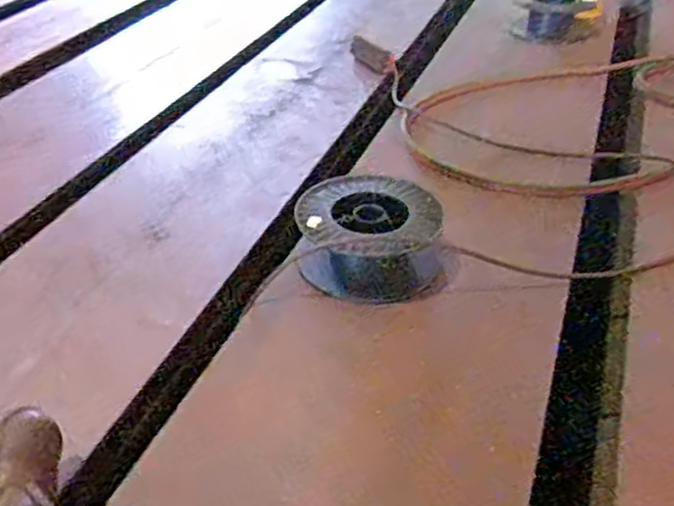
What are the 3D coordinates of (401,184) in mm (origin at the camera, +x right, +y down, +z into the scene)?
(114, -123, 1250)

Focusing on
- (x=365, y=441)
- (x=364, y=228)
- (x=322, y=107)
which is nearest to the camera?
(x=365, y=441)

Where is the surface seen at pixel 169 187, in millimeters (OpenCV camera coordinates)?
(-377, -147, 1541)

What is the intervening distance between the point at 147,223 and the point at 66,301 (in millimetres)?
286

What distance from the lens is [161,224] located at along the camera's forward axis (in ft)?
4.945

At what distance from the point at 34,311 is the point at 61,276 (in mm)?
81

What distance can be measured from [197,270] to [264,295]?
33.0 cm

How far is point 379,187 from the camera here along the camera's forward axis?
4.220 feet

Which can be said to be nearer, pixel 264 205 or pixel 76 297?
pixel 76 297

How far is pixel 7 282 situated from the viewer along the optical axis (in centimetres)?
124.2

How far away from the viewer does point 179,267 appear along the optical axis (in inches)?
58.09

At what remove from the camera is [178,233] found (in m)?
1.517

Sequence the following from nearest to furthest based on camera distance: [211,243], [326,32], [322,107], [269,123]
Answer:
[211,243] < [269,123] < [322,107] < [326,32]

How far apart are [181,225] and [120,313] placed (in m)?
0.283

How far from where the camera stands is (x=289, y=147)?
5.535 ft

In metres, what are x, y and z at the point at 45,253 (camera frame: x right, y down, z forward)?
(-0.550, 0.001, 1.278)

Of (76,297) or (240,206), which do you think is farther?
(240,206)

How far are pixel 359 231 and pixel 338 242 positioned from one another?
0.070 meters

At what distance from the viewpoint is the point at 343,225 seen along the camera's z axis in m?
1.254

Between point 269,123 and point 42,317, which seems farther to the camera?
point 269,123

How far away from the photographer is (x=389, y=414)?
82.6cm

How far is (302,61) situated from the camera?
2323mm

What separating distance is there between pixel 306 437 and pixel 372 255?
1.409 feet
